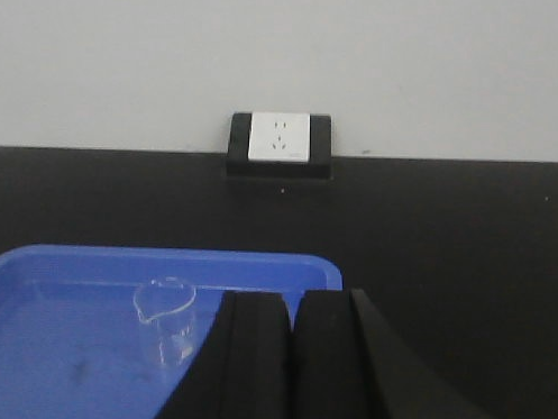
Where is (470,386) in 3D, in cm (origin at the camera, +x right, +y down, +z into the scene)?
(15.2, 14.0, 44.7)

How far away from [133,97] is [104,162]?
0.353ft

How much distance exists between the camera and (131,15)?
0.79m

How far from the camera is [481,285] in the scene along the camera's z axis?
1.857 ft

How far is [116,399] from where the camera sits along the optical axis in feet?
1.42

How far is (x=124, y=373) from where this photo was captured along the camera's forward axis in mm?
457

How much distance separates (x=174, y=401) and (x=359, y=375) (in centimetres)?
2.9

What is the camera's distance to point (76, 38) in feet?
2.66

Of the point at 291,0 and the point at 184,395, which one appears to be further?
the point at 291,0

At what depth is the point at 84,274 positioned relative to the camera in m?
0.56

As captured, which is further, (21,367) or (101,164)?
(101,164)

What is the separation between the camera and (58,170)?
2.667 feet

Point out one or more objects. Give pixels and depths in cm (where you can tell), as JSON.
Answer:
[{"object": "blue tray", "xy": [34, 384], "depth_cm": 44.7}, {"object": "beaker", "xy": [165, 325]}]

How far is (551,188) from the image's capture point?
2.483ft

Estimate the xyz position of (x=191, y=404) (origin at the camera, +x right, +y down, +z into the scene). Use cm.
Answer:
(-1.2, 2.8, 8.1)

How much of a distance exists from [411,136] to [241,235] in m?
0.34

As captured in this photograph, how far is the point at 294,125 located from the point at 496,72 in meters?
0.30

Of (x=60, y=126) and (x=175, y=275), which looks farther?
(x=60, y=126)
